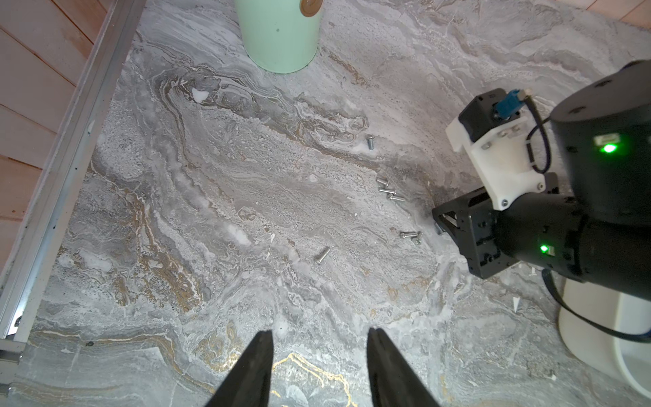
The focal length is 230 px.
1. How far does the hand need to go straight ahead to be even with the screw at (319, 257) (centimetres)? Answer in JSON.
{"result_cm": 15.7}
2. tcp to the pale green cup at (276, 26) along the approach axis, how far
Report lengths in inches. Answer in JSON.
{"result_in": 9.6}
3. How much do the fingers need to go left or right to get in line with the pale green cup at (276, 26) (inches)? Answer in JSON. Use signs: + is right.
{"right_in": -1.8}
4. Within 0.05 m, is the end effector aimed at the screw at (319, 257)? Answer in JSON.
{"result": false}
